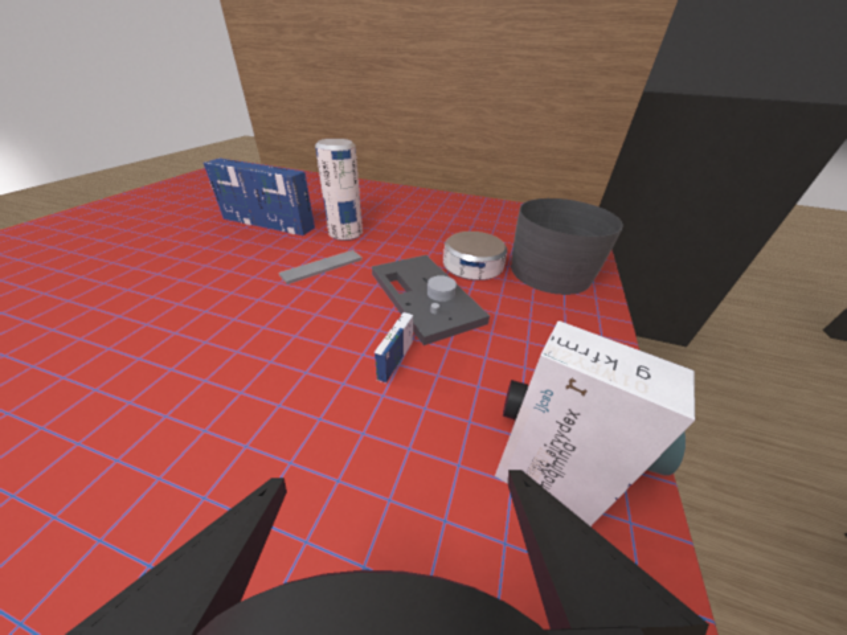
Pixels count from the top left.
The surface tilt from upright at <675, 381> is 90 degrees.
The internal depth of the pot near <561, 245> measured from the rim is 8.0 cm.
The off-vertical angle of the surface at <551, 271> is 5 degrees.
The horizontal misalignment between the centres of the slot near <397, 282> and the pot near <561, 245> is 21.8 cm.
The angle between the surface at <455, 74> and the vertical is 0 degrees.
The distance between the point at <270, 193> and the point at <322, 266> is 15.7 cm.
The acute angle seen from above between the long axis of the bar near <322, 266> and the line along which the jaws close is 38 degrees.
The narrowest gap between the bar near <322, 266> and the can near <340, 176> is 3.7 cm.
